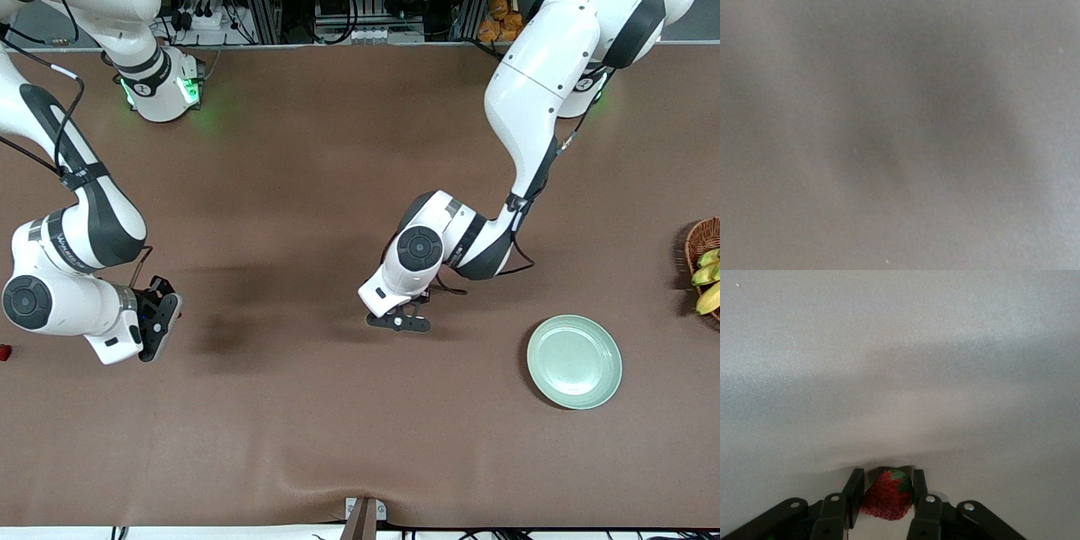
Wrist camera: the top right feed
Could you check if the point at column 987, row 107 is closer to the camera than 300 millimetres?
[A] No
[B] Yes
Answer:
B
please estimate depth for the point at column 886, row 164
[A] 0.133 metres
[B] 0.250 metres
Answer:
B
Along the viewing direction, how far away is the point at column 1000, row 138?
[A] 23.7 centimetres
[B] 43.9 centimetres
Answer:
A
